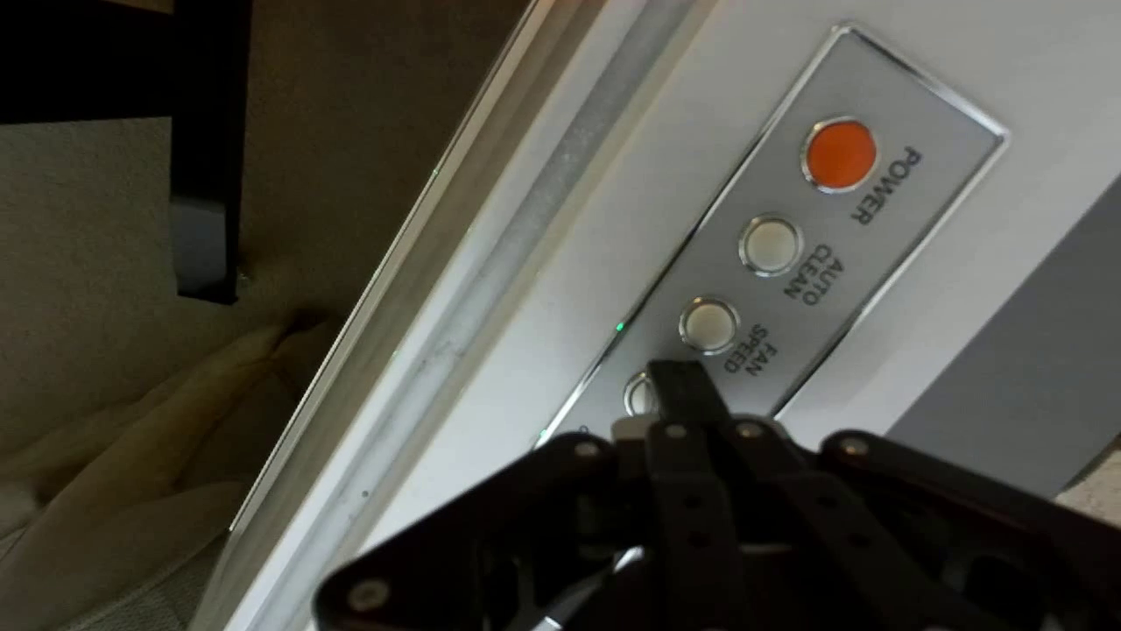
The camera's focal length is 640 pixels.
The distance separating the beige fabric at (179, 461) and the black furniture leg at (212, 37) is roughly 0.506 meters.
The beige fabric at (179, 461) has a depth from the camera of 0.630 meters.
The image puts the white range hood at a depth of 0.172 meters.
